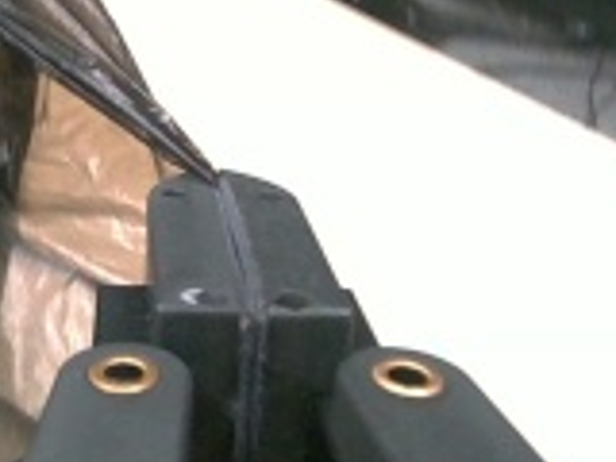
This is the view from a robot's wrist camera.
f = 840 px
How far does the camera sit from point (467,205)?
About 417 millimeters

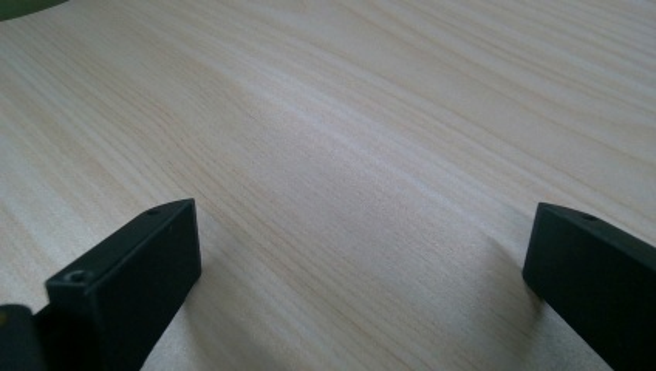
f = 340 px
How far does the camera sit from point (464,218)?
About 112 millimeters

